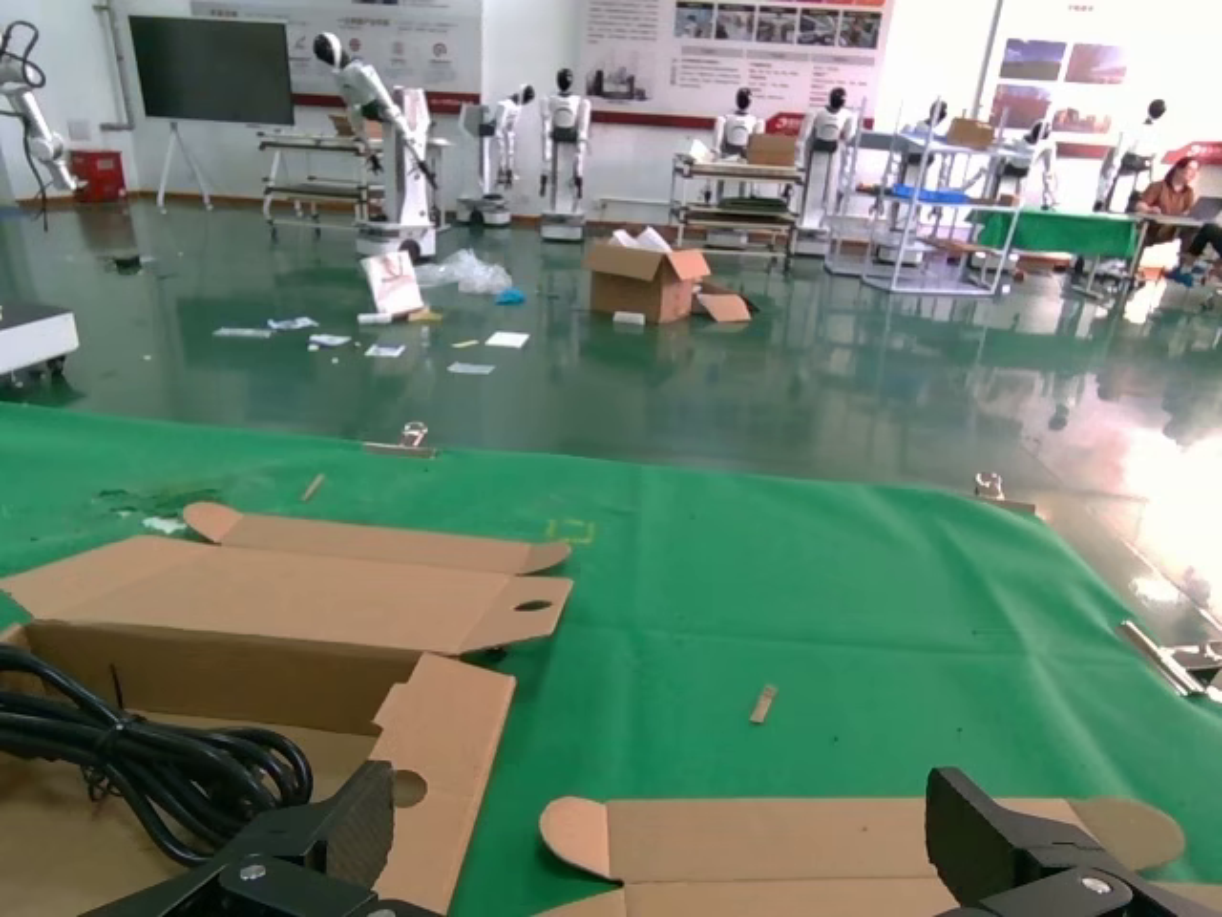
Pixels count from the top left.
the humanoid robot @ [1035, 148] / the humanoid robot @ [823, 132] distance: 53 inches
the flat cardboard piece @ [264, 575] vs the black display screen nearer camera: the flat cardboard piece
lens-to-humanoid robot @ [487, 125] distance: 232 inches
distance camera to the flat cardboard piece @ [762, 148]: 212 inches
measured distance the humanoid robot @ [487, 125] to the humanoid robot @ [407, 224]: 56 inches
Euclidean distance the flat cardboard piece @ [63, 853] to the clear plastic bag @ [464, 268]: 187 inches
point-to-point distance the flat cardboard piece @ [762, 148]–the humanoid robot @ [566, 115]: 62 inches
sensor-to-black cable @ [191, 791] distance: 13 inches
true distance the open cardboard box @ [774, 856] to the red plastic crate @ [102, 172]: 276 inches
